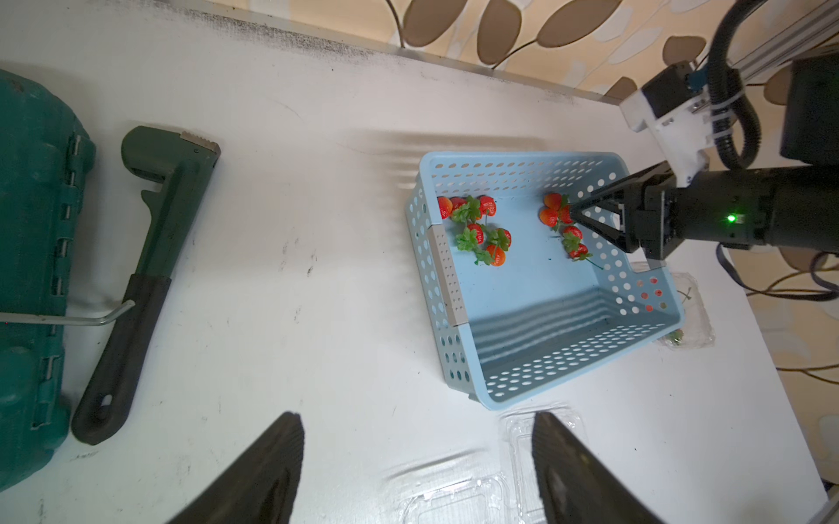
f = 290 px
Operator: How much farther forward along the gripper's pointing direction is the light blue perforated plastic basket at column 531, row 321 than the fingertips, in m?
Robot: roughly 0.223 m
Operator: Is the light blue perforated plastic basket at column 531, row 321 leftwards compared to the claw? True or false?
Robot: false
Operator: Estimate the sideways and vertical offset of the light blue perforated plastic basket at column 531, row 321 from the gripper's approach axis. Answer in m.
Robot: right 0.138 m / down 0.135 m
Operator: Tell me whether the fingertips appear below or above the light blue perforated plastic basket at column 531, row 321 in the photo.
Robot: below
